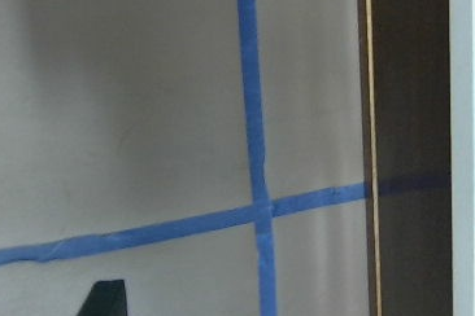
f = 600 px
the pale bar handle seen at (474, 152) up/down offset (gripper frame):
3.1 cm up
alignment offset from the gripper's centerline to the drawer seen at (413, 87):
6.0 cm right / 3.7 cm up
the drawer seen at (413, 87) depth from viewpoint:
28.9 cm
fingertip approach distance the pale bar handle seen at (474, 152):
2.8 cm
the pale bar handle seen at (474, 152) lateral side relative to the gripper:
right
